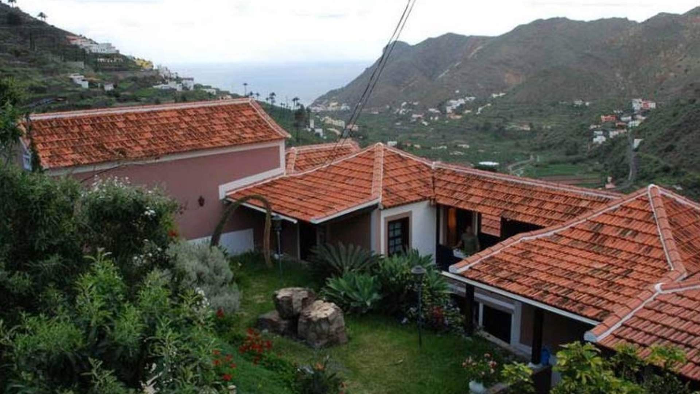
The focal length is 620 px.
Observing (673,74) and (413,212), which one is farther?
(673,74)

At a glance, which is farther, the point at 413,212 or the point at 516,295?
the point at 413,212

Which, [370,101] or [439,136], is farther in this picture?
[370,101]

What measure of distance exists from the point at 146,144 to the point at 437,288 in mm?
8116

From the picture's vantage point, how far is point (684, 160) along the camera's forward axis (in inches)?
1073

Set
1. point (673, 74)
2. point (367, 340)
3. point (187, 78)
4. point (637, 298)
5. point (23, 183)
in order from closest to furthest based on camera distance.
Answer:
point (23, 183) → point (637, 298) → point (367, 340) → point (673, 74) → point (187, 78)

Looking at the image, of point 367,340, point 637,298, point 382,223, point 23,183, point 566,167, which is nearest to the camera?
point 23,183

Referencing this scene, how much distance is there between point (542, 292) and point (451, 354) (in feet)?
7.05

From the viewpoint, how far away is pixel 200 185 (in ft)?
54.3

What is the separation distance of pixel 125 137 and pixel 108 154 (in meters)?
0.97

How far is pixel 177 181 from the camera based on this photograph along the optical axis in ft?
52.7

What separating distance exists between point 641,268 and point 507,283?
2.30 metres

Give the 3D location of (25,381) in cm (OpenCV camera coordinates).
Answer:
(-225, 127, 430)

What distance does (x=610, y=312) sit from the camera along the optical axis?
9.53m

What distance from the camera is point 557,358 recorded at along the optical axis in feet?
22.8

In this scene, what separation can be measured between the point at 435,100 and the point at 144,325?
6195 centimetres

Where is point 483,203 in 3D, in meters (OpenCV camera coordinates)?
(3.25, 0.16, 15.12)

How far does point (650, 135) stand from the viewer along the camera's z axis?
3253cm

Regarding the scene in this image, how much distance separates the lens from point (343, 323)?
11836mm

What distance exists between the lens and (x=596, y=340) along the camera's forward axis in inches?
343

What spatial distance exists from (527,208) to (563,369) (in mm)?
8210

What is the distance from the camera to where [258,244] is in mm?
17875

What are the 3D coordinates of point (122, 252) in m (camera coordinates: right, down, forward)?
(-2.53, 0.62, 6.91)
